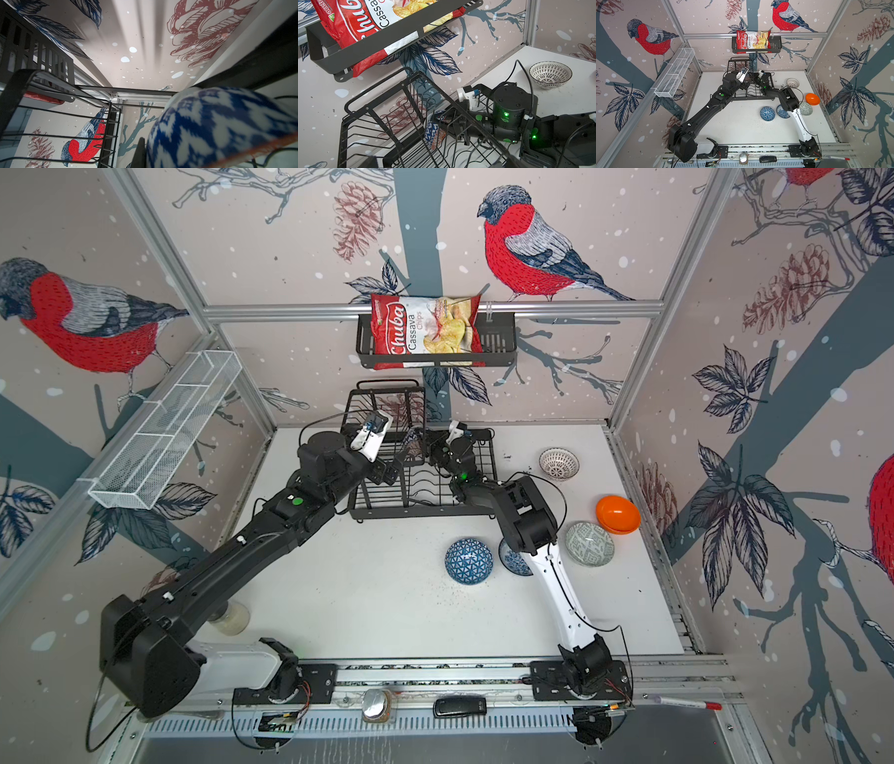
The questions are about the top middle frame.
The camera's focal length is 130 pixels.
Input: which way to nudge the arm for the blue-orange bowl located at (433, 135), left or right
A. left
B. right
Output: A
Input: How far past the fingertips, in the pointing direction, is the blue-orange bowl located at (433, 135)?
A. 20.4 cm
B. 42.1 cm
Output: A
